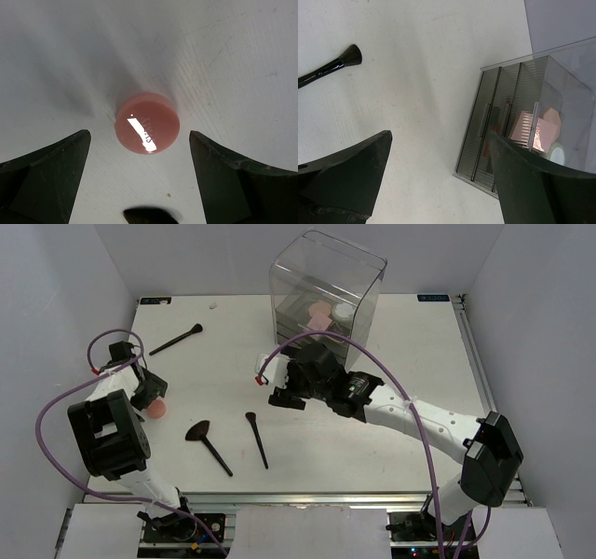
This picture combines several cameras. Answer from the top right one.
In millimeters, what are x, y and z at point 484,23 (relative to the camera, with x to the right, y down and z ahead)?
(88, -217, 429)

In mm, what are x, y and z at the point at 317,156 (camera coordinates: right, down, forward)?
(-187, 60, 260)

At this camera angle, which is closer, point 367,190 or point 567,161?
point 367,190

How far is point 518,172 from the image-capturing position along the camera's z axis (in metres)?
0.090

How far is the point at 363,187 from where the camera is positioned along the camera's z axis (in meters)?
0.101

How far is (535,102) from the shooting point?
280 millimetres

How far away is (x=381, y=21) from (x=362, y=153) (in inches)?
11.04

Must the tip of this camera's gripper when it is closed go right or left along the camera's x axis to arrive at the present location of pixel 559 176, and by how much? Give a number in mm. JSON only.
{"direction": "right", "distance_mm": 43}

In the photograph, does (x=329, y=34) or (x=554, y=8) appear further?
(x=554, y=8)

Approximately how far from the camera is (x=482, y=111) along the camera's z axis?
380 millimetres

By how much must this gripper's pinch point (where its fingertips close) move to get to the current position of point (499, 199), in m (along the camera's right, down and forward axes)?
(0.041, 0.040, -0.030)

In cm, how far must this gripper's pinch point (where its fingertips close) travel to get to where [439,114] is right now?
22.0

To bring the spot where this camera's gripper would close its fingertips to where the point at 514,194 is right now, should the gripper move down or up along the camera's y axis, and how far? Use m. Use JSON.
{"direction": "down", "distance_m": 0.025}

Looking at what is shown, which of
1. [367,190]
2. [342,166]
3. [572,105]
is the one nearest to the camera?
[342,166]

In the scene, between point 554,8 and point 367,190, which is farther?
point 554,8

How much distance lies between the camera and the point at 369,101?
297 mm

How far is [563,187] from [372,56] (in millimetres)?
313

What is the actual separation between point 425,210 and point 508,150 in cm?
31.2

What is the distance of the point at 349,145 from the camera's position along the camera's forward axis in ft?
0.926

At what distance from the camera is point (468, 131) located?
1.303 ft

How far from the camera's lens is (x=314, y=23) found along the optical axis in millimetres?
256

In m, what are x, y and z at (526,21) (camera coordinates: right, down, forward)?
(0.226, -0.266, 0.514)

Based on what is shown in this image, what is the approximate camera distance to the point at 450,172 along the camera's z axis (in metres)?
0.386

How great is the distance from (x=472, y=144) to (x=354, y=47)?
0.270 metres

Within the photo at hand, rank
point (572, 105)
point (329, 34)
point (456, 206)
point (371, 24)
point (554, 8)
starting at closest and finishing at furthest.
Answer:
point (329, 34)
point (371, 24)
point (572, 105)
point (456, 206)
point (554, 8)

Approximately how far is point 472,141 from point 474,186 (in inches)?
3.42

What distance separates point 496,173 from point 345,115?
24.8cm
